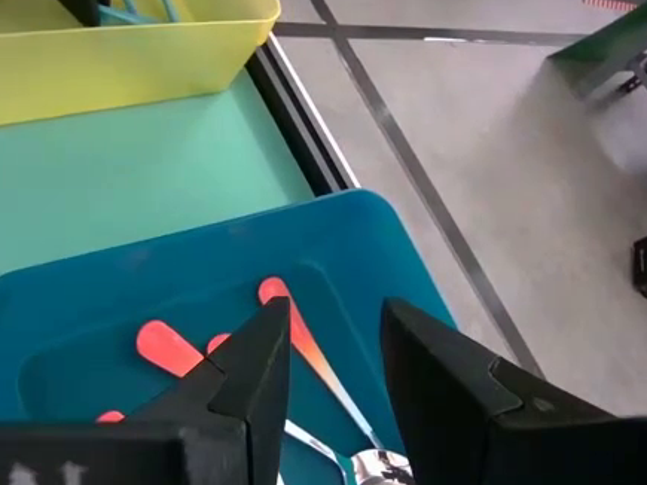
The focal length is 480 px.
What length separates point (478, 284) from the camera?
5.183 feet

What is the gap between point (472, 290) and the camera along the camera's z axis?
1.56 meters

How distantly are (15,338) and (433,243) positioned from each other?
4.805 ft

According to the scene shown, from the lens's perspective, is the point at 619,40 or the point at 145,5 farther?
the point at 619,40

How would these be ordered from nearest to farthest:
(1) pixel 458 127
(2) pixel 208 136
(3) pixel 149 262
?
1. (3) pixel 149 262
2. (2) pixel 208 136
3. (1) pixel 458 127

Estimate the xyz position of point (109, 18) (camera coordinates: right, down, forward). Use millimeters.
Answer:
(-136, -142, 296)

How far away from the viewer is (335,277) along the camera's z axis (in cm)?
28.5

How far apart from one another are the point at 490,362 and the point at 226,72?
0.27m

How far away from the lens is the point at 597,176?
7.342ft

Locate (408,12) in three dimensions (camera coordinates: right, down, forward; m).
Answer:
(0.373, -1.015, 2.133)

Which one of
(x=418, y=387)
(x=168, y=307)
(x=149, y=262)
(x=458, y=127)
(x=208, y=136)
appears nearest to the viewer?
(x=418, y=387)

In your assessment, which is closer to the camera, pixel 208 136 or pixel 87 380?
pixel 87 380

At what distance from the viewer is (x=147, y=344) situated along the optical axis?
8.54 inches

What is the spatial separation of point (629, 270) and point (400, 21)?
1.41 meters

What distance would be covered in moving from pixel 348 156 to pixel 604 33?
5.624 ft

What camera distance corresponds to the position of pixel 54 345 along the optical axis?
20.6cm

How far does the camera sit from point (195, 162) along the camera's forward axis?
0.931 ft

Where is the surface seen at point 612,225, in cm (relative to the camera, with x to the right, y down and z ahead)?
(123.2, -7.3, 211.1)

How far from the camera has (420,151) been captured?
5.724 ft

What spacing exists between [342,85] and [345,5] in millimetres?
462

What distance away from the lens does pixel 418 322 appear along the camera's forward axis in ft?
0.30

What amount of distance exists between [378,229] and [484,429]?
0.620 ft
